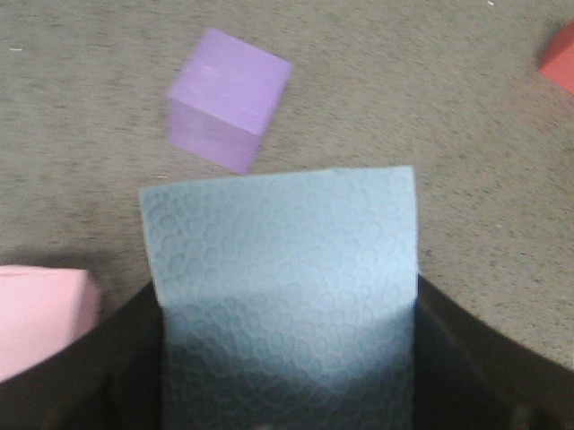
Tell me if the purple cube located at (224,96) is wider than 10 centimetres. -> no
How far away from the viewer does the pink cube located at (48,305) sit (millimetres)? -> The depth is 202 millimetres.
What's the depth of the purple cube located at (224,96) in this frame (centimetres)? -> 26.6 centimetres from the camera.
